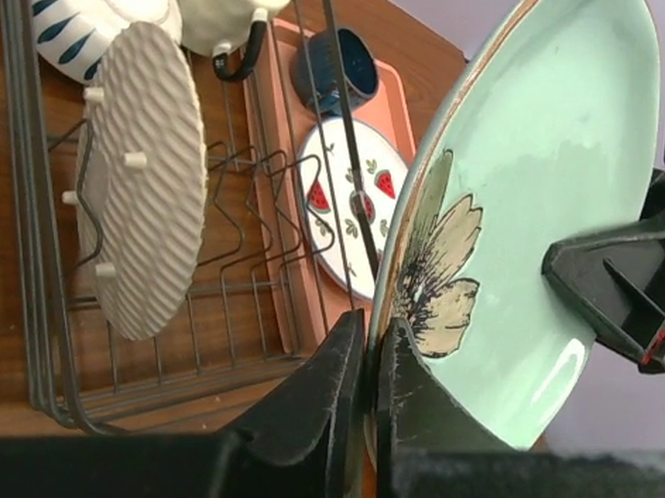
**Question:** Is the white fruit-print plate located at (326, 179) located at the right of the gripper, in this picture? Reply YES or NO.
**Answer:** NO.

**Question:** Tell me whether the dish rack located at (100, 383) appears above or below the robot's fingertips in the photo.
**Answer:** Below.

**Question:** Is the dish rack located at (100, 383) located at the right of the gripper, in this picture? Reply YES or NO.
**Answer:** NO.

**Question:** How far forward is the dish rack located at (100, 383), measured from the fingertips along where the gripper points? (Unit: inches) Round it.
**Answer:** 3 in.

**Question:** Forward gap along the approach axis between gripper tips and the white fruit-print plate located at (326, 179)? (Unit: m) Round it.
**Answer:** 0.33 m.

